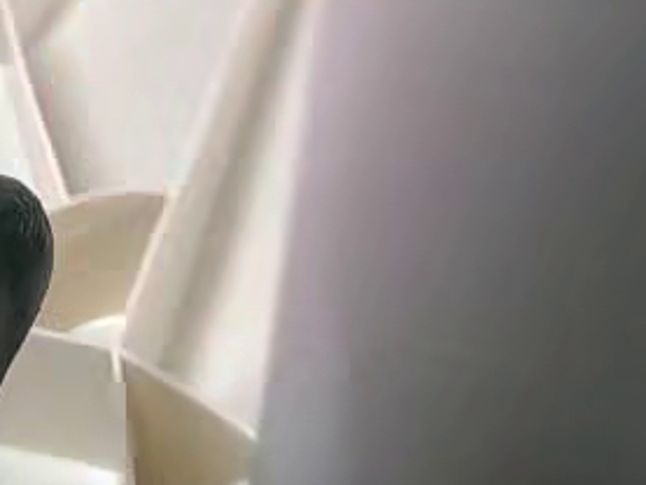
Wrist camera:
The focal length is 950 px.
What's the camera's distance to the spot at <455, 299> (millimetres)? 68
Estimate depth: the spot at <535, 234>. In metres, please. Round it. 0.06
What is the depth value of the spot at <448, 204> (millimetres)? 69
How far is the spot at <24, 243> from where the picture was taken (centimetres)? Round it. 9
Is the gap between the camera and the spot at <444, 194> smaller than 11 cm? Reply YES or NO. YES
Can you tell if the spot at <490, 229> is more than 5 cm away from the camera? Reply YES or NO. YES
